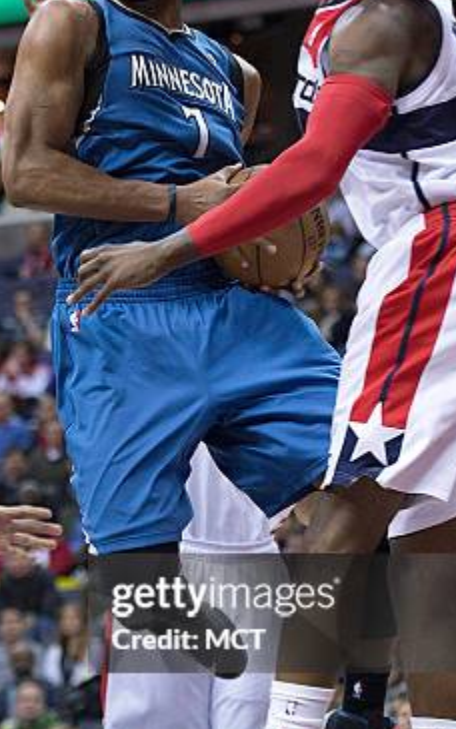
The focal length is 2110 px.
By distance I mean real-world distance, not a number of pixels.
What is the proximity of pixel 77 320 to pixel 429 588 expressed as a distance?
1.26 meters

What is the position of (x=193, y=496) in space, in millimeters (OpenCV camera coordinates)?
(-97, 368, 5880)

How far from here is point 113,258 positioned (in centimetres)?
486

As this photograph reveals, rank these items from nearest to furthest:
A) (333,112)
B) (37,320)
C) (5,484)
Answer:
(333,112)
(5,484)
(37,320)

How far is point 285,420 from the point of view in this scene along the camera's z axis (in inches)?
215

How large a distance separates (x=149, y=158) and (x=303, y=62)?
540mm

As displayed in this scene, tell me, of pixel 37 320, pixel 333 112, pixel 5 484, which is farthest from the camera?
pixel 37 320

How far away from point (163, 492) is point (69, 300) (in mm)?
536

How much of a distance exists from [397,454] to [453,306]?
370 mm

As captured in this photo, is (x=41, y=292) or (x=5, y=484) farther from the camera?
(x=41, y=292)

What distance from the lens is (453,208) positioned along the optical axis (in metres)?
4.92

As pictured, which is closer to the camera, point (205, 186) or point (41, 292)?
point (205, 186)

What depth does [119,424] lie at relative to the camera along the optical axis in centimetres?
536

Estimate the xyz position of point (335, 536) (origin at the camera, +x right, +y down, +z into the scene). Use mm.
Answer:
(251, 403, 4944)

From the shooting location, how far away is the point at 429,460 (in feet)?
15.5

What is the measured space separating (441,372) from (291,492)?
0.83m

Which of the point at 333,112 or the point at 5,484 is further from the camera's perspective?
the point at 5,484

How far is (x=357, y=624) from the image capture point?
510 cm

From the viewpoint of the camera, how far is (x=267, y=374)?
18.0ft

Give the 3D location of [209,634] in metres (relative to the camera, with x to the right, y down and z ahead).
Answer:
(-0.05, 0.69, 5.42)

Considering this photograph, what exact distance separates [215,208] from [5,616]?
8890mm

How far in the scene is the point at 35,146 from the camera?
17.6 feet

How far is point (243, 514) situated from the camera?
5868 mm
